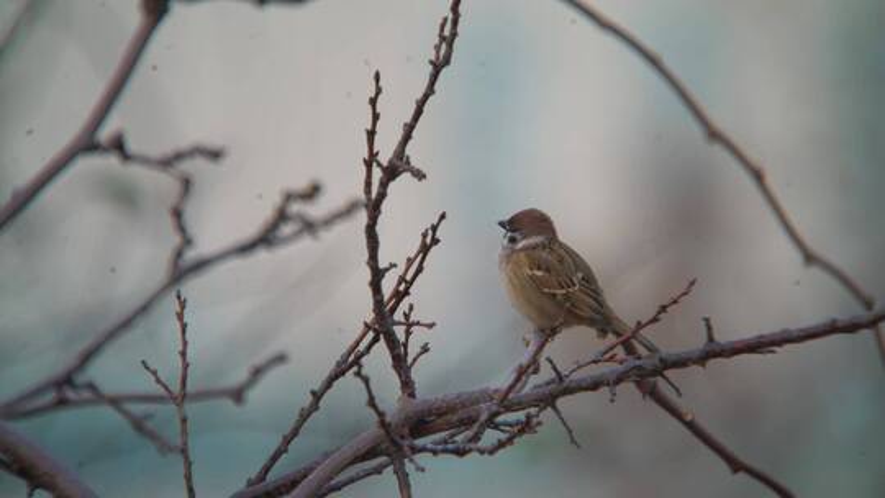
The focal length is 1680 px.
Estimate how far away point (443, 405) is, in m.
0.546
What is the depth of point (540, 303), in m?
0.889
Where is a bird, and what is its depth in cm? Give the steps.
Position in the image: (556, 282)
Edges: (499, 225), (677, 392)
Apparent size = √((677 − 499)² + (392 − 225)²) = 244 px
Actual size ≈ 13.0 cm
Depth = focal length × actual size / apparent size = 1680 × 13.0 / 244 = 89.5 cm
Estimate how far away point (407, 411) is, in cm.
54.4
